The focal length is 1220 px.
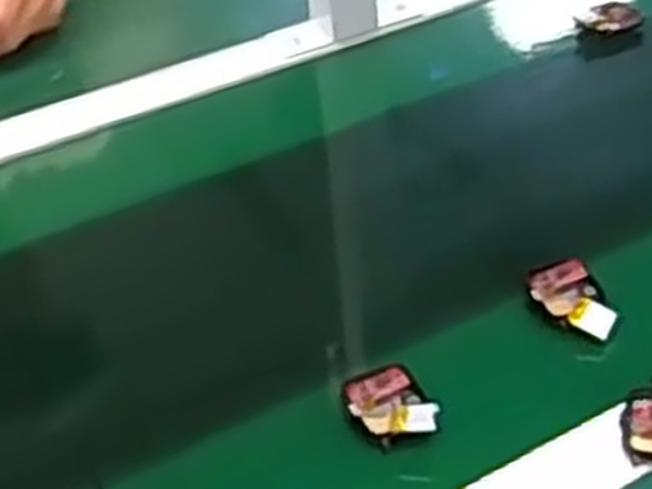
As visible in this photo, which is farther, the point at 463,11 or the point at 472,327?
the point at 463,11

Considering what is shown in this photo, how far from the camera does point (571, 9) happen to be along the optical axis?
891 millimetres

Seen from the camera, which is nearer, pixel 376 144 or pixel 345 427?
pixel 345 427

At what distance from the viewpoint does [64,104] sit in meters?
0.838

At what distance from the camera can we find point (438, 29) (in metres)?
0.915

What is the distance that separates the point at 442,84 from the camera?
924mm

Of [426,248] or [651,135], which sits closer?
[651,135]

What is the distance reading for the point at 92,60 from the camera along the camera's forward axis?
3.446 ft

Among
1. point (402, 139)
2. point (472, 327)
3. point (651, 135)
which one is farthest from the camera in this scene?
point (402, 139)

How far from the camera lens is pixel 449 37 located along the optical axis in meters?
0.914

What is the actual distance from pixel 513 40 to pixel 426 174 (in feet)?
0.434

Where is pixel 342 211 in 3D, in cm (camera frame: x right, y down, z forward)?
(1.4, -2.7, 100.8)

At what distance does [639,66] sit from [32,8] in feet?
1.421

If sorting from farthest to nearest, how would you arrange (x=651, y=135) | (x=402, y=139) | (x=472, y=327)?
1. (x=402, y=139)
2. (x=651, y=135)
3. (x=472, y=327)

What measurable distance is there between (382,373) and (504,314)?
0.267 ft

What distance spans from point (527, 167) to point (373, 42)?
15.3cm

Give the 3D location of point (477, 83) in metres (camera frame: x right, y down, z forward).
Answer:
(0.115, -0.123, 0.920)

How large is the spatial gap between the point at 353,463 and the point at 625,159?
0.397 m

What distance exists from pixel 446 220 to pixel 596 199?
125 mm

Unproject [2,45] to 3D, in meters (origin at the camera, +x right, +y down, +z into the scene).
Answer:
(-0.226, -0.140, 0.875)

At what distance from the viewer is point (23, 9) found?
87.1 centimetres

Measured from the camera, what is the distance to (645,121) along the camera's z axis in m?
0.868

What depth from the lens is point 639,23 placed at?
34.18 inches
